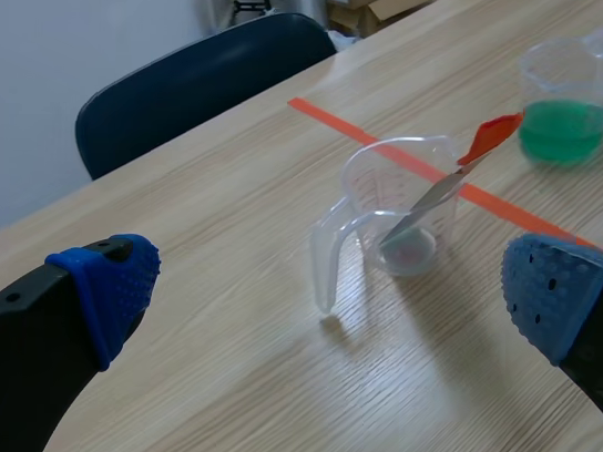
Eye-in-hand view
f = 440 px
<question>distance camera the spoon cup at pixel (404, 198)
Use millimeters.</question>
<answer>390</answer>
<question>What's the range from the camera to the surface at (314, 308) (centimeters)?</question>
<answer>36.1</answer>
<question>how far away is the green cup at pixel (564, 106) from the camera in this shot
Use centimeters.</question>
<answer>38.1</answer>
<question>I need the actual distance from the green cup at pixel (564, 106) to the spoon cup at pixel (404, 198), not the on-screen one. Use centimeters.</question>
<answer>16.0</answer>
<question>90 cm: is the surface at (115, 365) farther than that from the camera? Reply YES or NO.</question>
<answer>NO.</answer>
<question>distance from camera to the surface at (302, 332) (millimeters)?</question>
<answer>346</answer>
